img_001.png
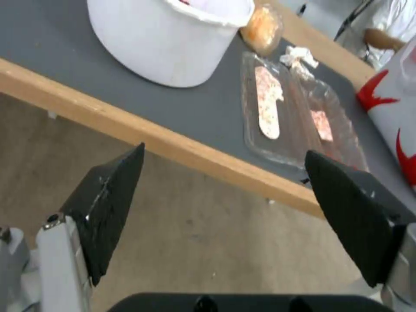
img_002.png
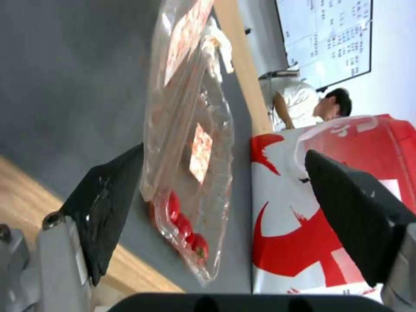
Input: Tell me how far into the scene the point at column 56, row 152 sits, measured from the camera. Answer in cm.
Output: 12.0 cm
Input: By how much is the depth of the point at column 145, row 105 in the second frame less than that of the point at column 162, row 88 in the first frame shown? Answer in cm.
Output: 7.5 cm
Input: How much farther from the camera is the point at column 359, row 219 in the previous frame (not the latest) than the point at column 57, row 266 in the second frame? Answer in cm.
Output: 2.2 cm
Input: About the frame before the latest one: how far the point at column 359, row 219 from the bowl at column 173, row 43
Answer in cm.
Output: 20.0 cm
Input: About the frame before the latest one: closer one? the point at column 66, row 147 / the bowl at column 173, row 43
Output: the bowl at column 173, row 43
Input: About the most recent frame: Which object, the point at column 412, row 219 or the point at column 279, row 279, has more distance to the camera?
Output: the point at column 279, row 279
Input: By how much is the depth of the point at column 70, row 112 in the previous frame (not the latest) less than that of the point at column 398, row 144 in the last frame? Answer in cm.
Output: 7.0 cm
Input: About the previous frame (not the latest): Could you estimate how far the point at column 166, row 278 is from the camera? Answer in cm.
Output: 88.0 cm
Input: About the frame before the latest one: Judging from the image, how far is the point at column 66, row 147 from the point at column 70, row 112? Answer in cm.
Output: 93.8 cm
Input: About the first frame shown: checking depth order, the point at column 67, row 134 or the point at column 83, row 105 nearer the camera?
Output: the point at column 83, row 105
